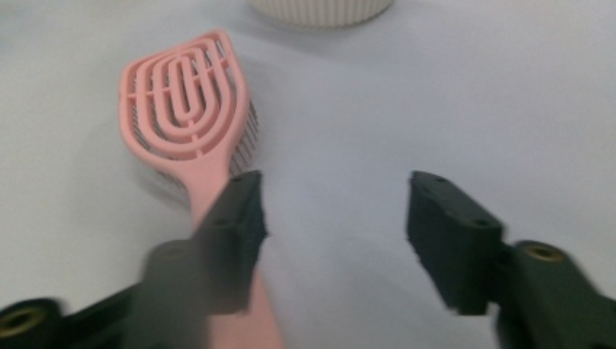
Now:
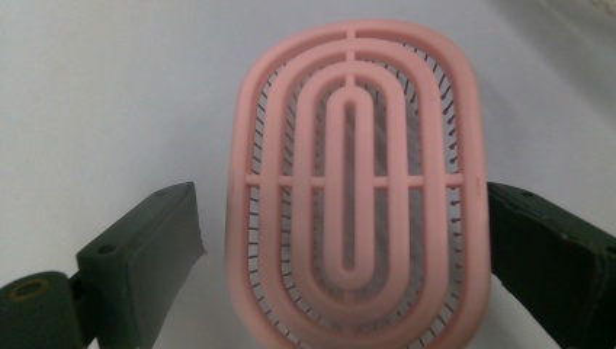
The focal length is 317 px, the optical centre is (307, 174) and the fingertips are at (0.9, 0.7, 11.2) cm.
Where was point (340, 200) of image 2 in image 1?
[178, 90]
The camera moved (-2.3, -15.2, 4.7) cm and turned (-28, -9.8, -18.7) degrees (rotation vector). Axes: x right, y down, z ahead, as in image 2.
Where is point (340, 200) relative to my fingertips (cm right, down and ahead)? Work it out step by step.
In image 1: (178, 90)
Lens distortion: small
With the camera's turn undone = (178, 90) rotated by (28, 9.8, 18.7) degrees = (278, -150)
Parallax in y = -150 - 200 = -350 px
Pixels from centre = -150 - 174 = -324 px
Depth = (focal length * move down - pixels from centre * move ahead) / parallax = (317 * (-15.2) - (-324) * 4.7) / (-350) = (-4818.4 - (-1522.8)) / (-350) = -3295.6 / (-350) = 9.4 cm
Right of the camera = (x - centre x) * depth / focal length = (340 - 307) * 9.4 / 317 = 1.0 cm
Down from the camera = (y - centre y) * depth / focal length = (200 - 174) * 9.4 / 317 = 0.8 cm
From the fingertips = (right, down, depth) - fingertips = (1.0, 0.8, 9.4) - (0.9, 0.7, 11.2) = (0.1, 0.1, -1.8) cm
Between the fingers? yes
